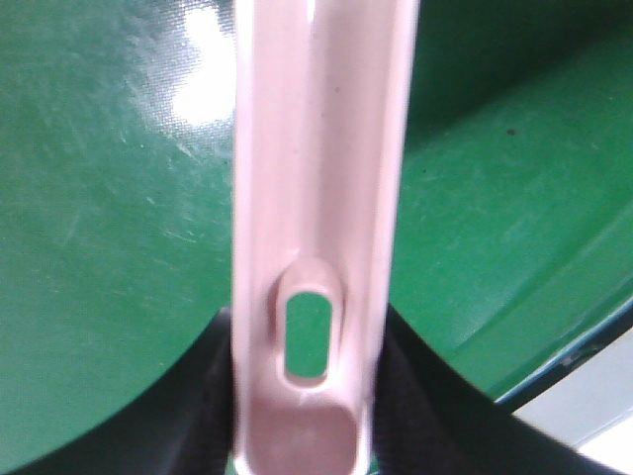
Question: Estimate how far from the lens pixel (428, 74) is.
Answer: Seen from the camera, pixel (428, 74) lies at a depth of 16.0cm.

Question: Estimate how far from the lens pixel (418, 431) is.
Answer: Seen from the camera, pixel (418, 431) lies at a depth of 6.8cm.

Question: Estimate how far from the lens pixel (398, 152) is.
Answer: Seen from the camera, pixel (398, 152) lies at a depth of 10.3cm.

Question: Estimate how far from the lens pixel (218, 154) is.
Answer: Seen from the camera, pixel (218, 154) lies at a depth of 18.6cm.

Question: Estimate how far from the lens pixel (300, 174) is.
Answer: Seen from the camera, pixel (300, 174) lies at a depth of 11.5cm.

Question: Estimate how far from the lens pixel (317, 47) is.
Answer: Seen from the camera, pixel (317, 47) lies at a depth of 11.0cm.

